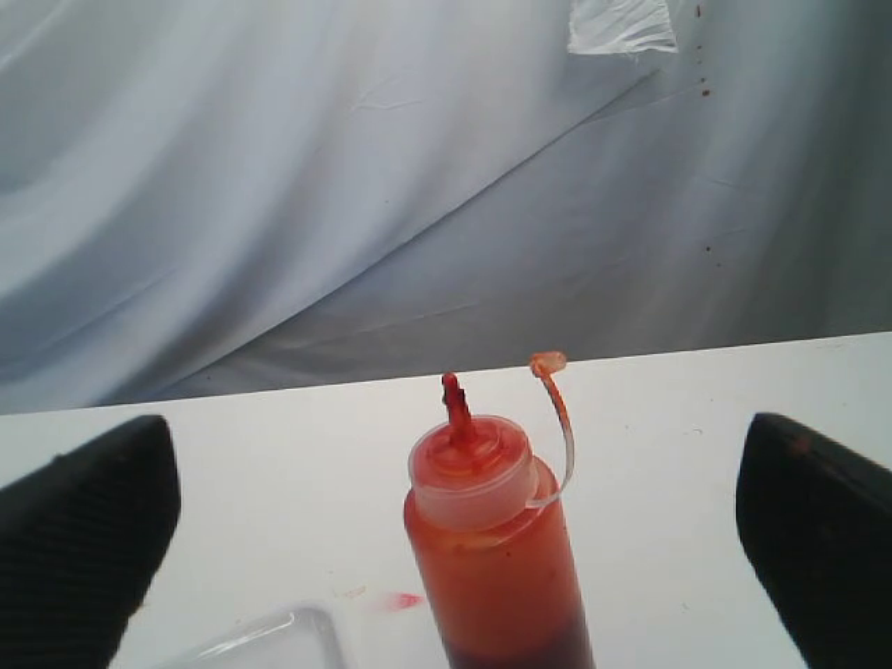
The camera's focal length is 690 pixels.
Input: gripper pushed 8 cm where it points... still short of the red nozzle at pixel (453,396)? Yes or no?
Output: Yes
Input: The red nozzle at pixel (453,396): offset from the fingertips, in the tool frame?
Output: Right 0.4 cm / down 6.2 cm / forward 15.6 cm
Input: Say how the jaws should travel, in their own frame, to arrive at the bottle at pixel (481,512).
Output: Right 1.4 cm / down 10.1 cm / forward 13.2 cm
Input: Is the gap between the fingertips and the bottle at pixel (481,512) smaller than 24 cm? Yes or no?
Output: Yes
